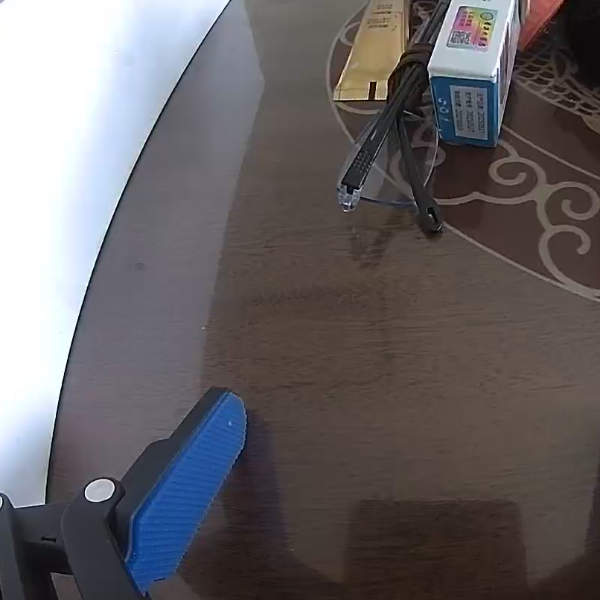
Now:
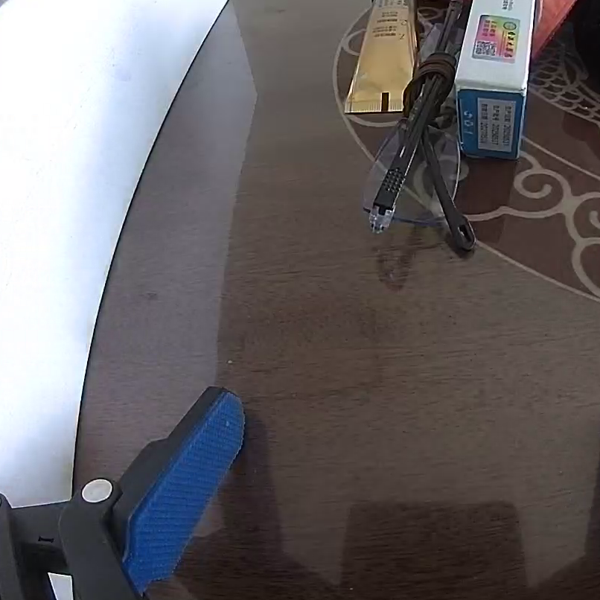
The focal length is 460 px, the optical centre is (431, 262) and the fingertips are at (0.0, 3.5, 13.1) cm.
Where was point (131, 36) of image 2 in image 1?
[136, 23]
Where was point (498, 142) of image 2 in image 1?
[474, 130]
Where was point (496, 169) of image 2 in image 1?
[475, 156]
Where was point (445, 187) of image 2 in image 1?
[416, 170]
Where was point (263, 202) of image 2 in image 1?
[248, 181]
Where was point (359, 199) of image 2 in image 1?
[336, 180]
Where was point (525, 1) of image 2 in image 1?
out of view
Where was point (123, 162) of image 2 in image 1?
[123, 142]
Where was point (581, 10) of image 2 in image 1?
[571, 4]
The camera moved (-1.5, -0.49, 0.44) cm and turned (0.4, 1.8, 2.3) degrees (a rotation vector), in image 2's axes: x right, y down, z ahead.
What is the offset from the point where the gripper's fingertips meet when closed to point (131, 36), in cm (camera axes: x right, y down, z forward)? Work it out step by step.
In image 1: (136, 23)
Lens distortion: too large to triangulate
Estimated depth ~ 14.9 cm
Right of the camera ~ -12.9 cm
Down from the camera ~ -9.8 cm
Offset = (right, down, depth) - fingertips = (-12.9, -9.8, 14.9) - (0.0, 3.5, 13.1) = (-12.9, -13.3, 1.8) cm
Between the fingers? no
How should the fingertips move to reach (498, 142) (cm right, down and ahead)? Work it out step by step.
In image 1: (474, 130)
Lens distortion: small
Corrected for the turn = (474, 130) rotated by (-0.4, -1.8, -2.3) degrees = (454, 132)
Disparity in x = 454 - 498 = -44 px
Pixels from centre = 454 - 431 = 23 px
Depth = (focal length * move right - pixels from centre * move ahead) / disparity = (460 * (-1.5) - 23 * 0.44) / (-44) = (-690 - 10.12) / (-44) = -700.12 / (-44) = 15.9 cm
Right of the camera ~ 2.4 cm
Down from the camera ~ -4.3 cm
Offset = (right, down, depth) - fingertips = (2.4, -4.3, 15.9) - (0.0, 3.5, 13.1) = (2.4, -7.8, 2.8) cm
Between the fingers? no
